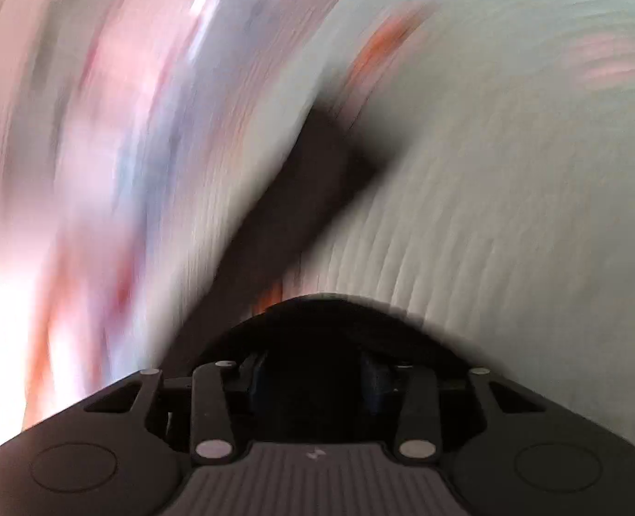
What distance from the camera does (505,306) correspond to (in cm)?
13.1

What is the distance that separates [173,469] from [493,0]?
32.9cm

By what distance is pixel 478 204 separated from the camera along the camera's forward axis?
0.526 ft

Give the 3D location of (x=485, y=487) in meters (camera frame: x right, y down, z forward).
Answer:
(0.028, 0.037, 0.042)

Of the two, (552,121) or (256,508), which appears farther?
(552,121)

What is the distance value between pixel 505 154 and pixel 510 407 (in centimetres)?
13.5

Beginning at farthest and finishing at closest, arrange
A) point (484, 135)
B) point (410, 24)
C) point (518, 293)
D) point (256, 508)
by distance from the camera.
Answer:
1. point (410, 24)
2. point (484, 135)
3. point (518, 293)
4. point (256, 508)

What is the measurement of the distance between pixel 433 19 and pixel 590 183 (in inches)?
8.91

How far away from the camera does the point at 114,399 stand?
71mm

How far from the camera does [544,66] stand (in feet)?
0.475

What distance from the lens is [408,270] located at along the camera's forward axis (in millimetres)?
181

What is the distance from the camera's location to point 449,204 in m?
0.175

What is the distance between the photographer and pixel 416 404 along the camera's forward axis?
0.072 meters

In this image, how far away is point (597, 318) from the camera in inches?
3.78

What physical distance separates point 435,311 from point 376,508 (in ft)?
0.420

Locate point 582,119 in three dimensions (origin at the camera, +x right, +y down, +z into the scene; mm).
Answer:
(130, -69, 121)

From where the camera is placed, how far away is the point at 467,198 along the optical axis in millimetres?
166

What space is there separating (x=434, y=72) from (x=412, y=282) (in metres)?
0.165

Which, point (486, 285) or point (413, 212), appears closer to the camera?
point (486, 285)

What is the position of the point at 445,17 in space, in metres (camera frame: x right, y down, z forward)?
(0.111, -0.211, 0.232)

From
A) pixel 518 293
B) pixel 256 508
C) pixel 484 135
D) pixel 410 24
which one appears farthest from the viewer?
pixel 410 24

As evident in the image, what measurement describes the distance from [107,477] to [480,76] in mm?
255

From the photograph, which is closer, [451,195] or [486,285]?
[486,285]
